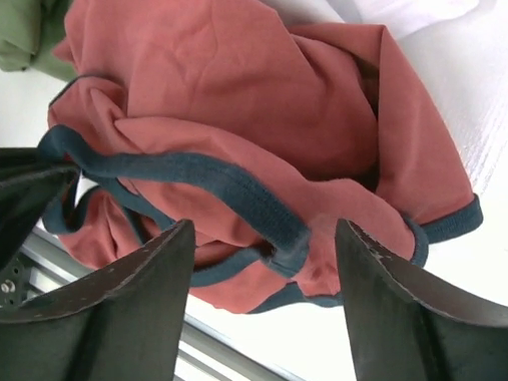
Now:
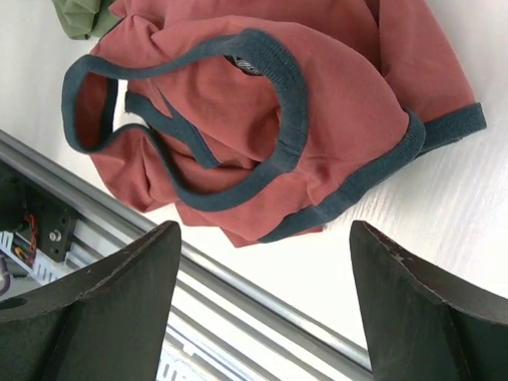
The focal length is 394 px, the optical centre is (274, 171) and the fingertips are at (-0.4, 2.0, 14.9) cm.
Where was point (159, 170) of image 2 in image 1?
[128, 236]
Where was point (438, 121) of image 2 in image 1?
[438, 223]
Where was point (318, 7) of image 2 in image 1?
[310, 99]
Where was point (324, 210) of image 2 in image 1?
[316, 302]
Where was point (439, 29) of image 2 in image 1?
[440, 122]
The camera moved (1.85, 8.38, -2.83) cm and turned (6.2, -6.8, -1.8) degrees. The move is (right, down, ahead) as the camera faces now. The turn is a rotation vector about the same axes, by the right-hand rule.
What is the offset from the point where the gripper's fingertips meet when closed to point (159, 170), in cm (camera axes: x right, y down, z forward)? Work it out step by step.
Match in image 1: (128, 236)
Lens distortion: small
With the camera's turn undone = (128, 236) rotated by (-6.2, 6.8, 1.8) degrees = (174, 274)
Shift in y = 274 - 170 = 104 px
Pixels from centre = 274 - 171 = 103 px
Depth = (focal length * move down - pixels from centre * move ahead) / shift = (394 * 8.38 - 103 * (-2.83)) / 104 = (3301.72 - (-291.49)) / 104 = 3593.21 / 104 = 34.6 cm
Right of the camera = (x - centre x) * depth / focal length = (159 - 274) * 34.6 / 394 = -10.1 cm
Down from the camera = (y - centre y) * depth / focal length = (170 - 171) * 34.6 / 394 = -0.1 cm
Offset = (right, down, depth) - fingertips = (-10.1, -0.1, 34.6) - (-0.4, 2.0, 14.9) = (-9.7, -2.1, 19.7) cm
Between the fingers? no
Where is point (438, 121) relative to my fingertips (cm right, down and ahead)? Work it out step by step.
Match in image 1: (438, 223)
Lens distortion: small
With the camera's turn undone = (438, 223) rotated by (-6.2, 6.8, 1.8) degrees = (498, 278)
Shift in y = 278 - 121 = 157 px
Pixels from centre = 278 - 171 = 107 px
Depth = (focal length * move down - pixels from centre * move ahead) / shift = (394 * 8.38 - 107 * (-2.83)) / 157 = (3301.72 - (-302.81)) / 157 = 3604.53 / 157 = 23.0 cm
Right of the camera = (x - centre x) * depth / focal length = (438 - 274) * 23.0 / 394 = 9.6 cm
Down from the camera = (y - centre y) * depth / focal length = (121 - 171) * 23.0 / 394 = -2.9 cm
Offset = (right, down, depth) - fingertips = (9.6, -2.9, 23.0) - (-0.4, 2.0, 14.9) = (10.0, -4.9, 8.1) cm
Between the fingers? no
